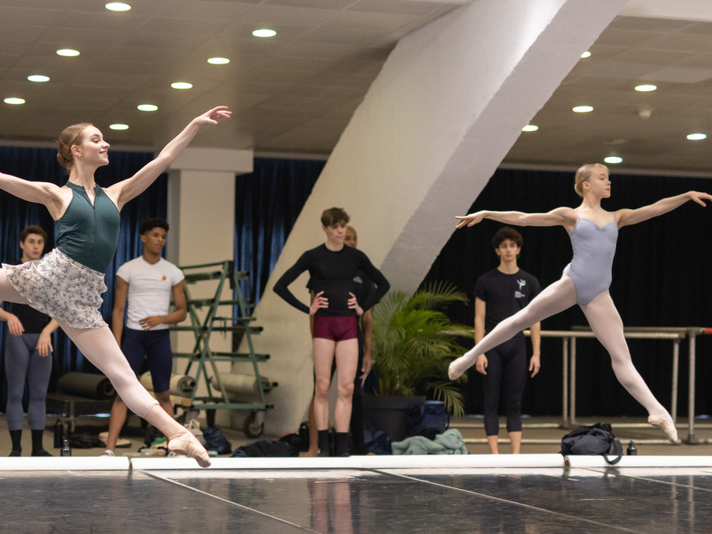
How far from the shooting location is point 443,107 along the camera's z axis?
7.89 m

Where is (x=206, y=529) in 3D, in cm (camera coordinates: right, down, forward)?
(-48, 84, 364)

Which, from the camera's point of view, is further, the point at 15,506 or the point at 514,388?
the point at 514,388

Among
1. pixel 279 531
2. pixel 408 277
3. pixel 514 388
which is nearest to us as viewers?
pixel 279 531

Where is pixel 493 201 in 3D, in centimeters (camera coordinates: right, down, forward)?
(175, -83, 1492)

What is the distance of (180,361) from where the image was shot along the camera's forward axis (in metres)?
12.5

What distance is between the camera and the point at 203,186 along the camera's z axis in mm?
12914

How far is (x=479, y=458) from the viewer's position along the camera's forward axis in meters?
5.79

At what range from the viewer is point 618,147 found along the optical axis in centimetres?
1335

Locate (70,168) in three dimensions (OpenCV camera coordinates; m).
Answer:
(-1.06, -0.37, 4.26)

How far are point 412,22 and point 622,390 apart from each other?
8602mm

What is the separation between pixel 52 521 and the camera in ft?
12.1

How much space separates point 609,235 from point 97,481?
2535 millimetres

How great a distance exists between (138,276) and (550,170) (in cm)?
870

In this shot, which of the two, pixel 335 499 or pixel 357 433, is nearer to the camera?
pixel 335 499

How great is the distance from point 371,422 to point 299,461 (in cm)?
305

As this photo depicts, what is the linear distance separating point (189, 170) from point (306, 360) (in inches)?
160

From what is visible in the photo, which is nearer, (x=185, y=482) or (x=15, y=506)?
(x=15, y=506)

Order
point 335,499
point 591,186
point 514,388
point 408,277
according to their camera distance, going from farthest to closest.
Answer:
point 408,277 > point 514,388 > point 591,186 > point 335,499

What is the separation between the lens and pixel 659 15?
25.2 feet

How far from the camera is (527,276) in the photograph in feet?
24.1

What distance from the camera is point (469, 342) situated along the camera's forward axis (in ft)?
47.0

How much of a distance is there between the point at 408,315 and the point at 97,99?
394 centimetres
